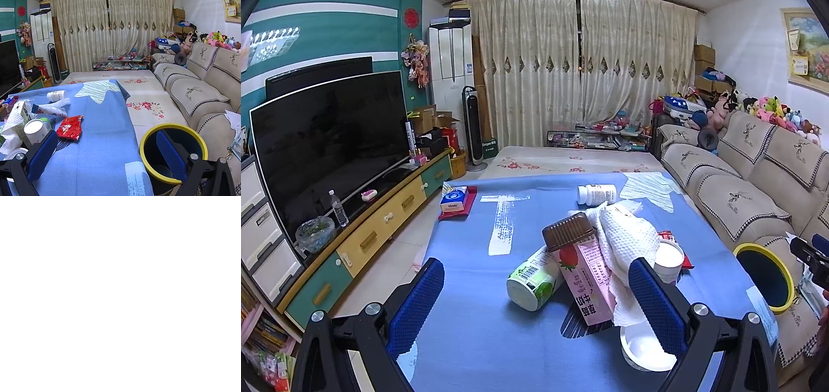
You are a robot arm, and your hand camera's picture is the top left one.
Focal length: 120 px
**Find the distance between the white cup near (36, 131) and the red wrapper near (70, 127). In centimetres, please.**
Around 12.3 centimetres

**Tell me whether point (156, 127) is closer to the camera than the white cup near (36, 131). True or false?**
False

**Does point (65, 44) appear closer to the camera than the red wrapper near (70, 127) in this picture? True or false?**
False

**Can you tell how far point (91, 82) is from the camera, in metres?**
Around 0.561 metres

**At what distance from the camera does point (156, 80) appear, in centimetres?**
Around 198.0 centimetres

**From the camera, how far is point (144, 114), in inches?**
Around 47.7 inches

